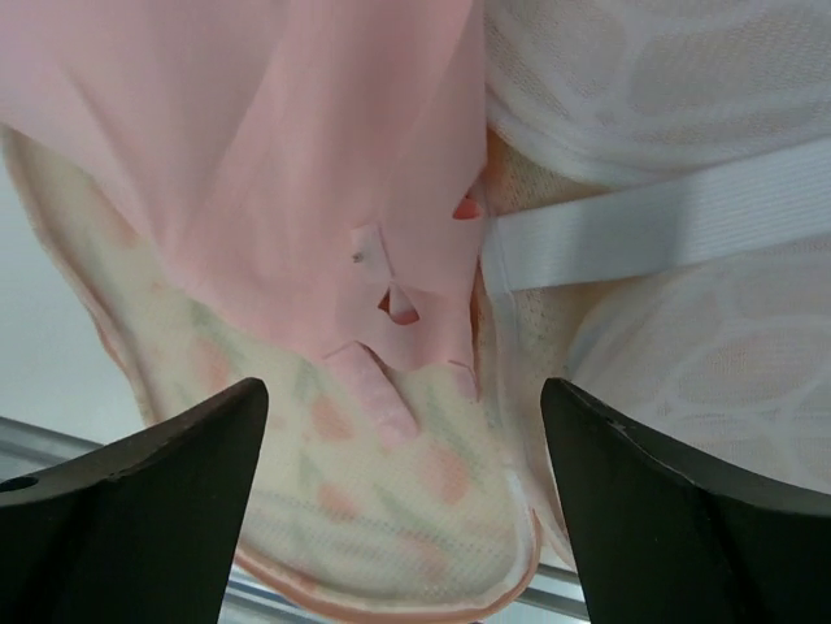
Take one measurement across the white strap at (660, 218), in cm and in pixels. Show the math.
Real size ≈ 2.8 cm
Endpoints: (652, 185), (672, 268)
Size in pixels = √((672 − 652)² + (268 − 185)²) = 85 px
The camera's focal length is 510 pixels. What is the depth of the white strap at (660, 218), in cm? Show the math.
Distance from the camera = focal length × real size / size in pixels = 510 × 2.8 / 85 = 16.8 cm
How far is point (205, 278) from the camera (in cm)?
20.6
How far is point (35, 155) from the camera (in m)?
0.219
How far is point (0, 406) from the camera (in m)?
0.287
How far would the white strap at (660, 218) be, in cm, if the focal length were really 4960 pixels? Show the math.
Distance from the camera = focal length × real size / size in pixels = 4960 × 2.8 / 85 = 163.4 cm
